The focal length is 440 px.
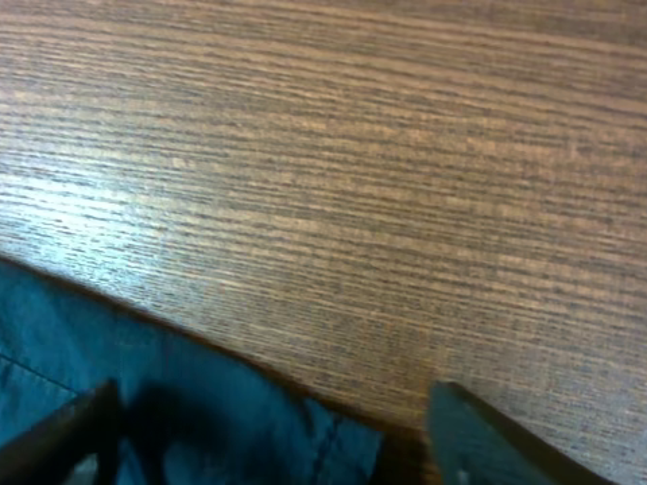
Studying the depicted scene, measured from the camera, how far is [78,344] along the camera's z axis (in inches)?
4.30

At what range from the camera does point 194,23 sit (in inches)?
4.85

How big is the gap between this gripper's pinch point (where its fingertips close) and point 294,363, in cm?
1.4

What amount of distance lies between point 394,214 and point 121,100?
85 mm

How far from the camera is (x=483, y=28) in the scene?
0.113m

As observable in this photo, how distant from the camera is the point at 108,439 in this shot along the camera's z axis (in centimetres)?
8.3

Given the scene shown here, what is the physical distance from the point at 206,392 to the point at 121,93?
8.8cm

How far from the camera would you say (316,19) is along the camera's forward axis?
11.9cm

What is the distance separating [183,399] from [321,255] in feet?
0.161

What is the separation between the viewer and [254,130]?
0.117 meters

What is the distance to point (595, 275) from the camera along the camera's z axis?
0.337 feet

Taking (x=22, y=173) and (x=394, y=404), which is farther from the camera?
(x=22, y=173)

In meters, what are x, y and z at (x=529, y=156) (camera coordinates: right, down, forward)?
(0.048, -0.020, 0.108)

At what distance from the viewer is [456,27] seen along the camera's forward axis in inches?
4.49

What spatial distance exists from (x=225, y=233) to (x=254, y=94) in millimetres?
39

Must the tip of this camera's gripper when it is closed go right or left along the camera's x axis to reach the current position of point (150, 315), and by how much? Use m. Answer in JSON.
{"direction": "left", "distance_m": 0.038}

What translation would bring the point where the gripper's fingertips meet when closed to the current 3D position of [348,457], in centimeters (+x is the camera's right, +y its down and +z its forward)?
(1.4, 1.5, 0.6)

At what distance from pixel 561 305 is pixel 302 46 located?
0.091 m

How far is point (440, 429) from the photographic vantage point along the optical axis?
93 millimetres

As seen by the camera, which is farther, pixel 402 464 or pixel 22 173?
pixel 22 173

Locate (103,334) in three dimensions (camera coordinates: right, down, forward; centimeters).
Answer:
(-5.7, 2.4, 10.9)

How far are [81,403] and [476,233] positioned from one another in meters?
0.091

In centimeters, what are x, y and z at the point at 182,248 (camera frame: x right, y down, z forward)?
(-3.8, 0.2, 11.4)
